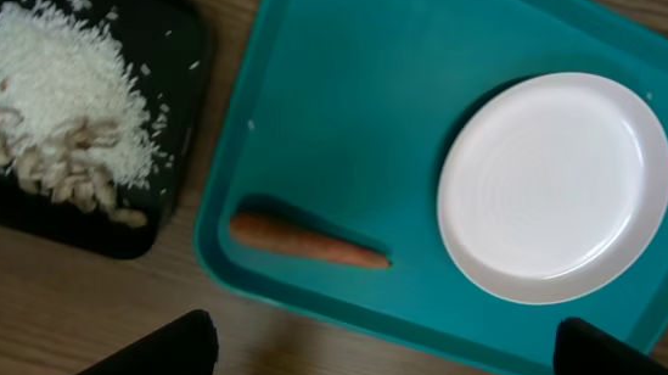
1. From the wrist camera view, is the black tray seen at (x=157, y=10) on the gripper's left side? True or false?
true
2. From the wrist camera view, is the white plate seen at (x=557, y=178) on the gripper's left side? True or false?
false
3. What forward distance along the approach axis separates the fingertips from the black tray seen at (x=157, y=10)?
0.223m
4. Please tell me the depth of the white plate seen at (x=557, y=178) as seen from the camera.
0.318m
5. In camera terms, does the TCP go up or down to point at the black tray seen at (x=157, y=10)?
up
